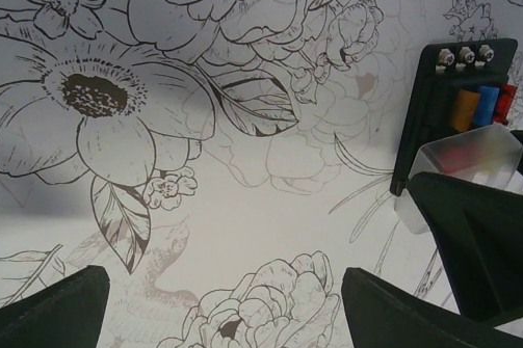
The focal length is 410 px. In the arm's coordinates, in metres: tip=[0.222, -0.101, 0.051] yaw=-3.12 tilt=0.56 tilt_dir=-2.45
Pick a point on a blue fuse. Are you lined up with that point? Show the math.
Blue fuse: pixel (482, 117)
Where the gripper would land: (167, 215)
Offset right in the picture ~ 0.162 m
Offset up in the picture ~ 0.034 m
Picture right, in the arm's axes = (cos(yaw), sin(yaw)) = (cos(-3.12), sin(-3.12)) = (-1.000, -0.022)
Picture up, in the arm's axes = (-sin(yaw), cos(yaw)) = (0.022, -1.000)
Move = offset right * picture right + offset up * picture up = 0.162 * (-1.000, -0.022) + 0.034 * (0.022, -1.000) = (-0.161, -0.038) m
Target = tip + move = (0.222, -0.101) + (-0.161, -0.038) = (0.061, -0.139) m
Distance to move = sqrt((-0.161)**2 + (-0.038)**2) = 0.165 m
Lined up (within 0.02 m)? 0.165 >= 0.02, so no
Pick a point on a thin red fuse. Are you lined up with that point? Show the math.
Thin red fuse: pixel (505, 97)
Where the gripper would land: (167, 215)
Offset right in the picture ~ 0.175 m
Offset up in the picture ~ 0.042 m
Picture right, in the arm's axes = (cos(yaw), sin(yaw)) = (cos(-3.12), sin(-3.12)) = (-1.000, -0.022)
Picture up, in the arm's axes = (-sin(yaw), cos(yaw)) = (0.022, -1.000)
Move = offset right * picture right + offset up * picture up = 0.175 * (-1.000, -0.022) + 0.042 * (0.022, -1.000) = (-0.174, -0.046) m
Target = tip + move = (0.222, -0.101) + (-0.174, -0.046) = (0.048, -0.147) m
Distance to move = sqrt((-0.174)**2 + (-0.046)**2) = 0.180 m
Lined up (within 0.02 m)? 0.180 >= 0.02, so no
